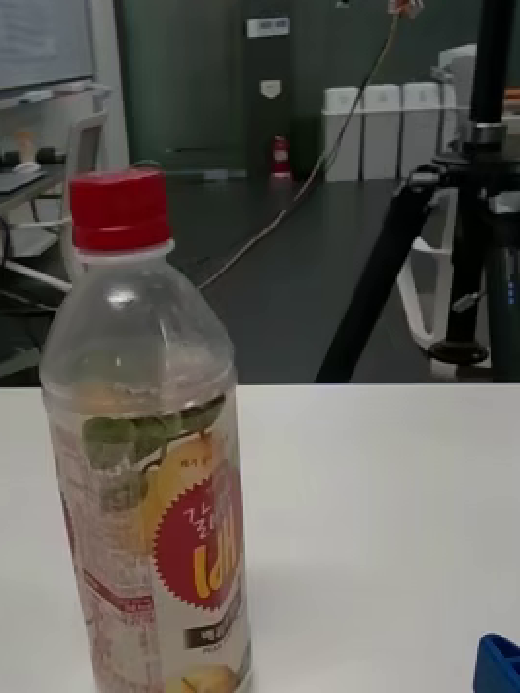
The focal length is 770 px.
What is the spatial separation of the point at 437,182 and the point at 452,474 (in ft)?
1.38

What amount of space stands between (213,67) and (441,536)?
6889mm

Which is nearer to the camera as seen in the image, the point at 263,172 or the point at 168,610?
the point at 168,610

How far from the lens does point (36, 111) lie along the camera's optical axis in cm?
407.0

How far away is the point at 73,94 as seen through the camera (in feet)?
14.42

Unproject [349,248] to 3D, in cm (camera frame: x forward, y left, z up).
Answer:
(448.5, -49.6, 54.1)

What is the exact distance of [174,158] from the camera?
7.09 m

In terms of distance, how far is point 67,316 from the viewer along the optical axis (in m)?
0.24

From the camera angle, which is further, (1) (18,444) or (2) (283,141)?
(2) (283,141)

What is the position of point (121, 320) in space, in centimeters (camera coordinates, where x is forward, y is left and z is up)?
(23.8, 4.3, 0.8)

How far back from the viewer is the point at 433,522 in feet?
1.39

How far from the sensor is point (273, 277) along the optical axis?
3992mm

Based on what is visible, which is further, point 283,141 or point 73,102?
point 283,141

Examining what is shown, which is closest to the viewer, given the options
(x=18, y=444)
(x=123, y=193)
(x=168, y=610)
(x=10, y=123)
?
(x=123, y=193)

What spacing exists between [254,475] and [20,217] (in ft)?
9.36

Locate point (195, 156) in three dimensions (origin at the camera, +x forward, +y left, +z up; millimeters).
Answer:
(7074, 587, 1677)

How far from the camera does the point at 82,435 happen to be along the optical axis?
0.797ft

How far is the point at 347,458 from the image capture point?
0.50 m

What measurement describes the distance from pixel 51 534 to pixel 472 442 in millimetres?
275

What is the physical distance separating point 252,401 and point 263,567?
0.20 metres

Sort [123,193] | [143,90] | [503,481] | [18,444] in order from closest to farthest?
[123,193]
[503,481]
[18,444]
[143,90]

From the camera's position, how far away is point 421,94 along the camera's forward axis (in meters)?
6.35

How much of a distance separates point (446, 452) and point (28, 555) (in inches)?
10.58
